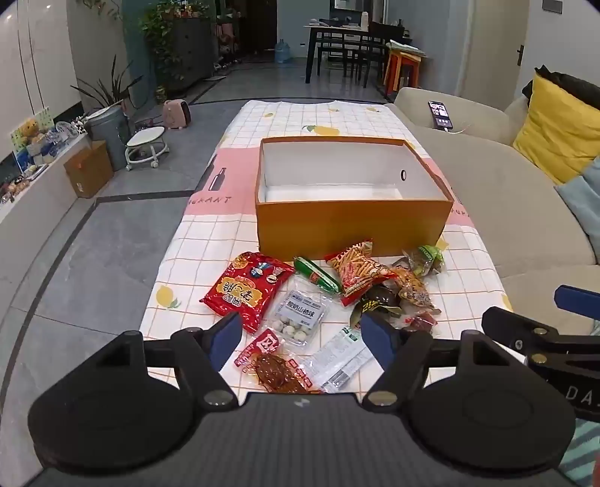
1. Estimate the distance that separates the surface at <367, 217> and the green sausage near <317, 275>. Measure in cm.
About 10.8 centimetres, straight-line.
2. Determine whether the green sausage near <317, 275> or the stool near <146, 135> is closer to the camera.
That would be the green sausage.
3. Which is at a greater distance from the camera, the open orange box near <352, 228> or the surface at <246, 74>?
My answer is the surface at <246, 74>.
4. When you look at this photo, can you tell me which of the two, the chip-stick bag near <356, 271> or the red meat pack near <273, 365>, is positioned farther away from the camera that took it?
The chip-stick bag is deeper.
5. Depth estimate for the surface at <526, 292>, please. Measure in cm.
40.9 centimetres.
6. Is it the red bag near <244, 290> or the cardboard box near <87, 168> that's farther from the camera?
The cardboard box is the more distant one.
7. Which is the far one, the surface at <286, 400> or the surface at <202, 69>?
Farther: the surface at <202, 69>
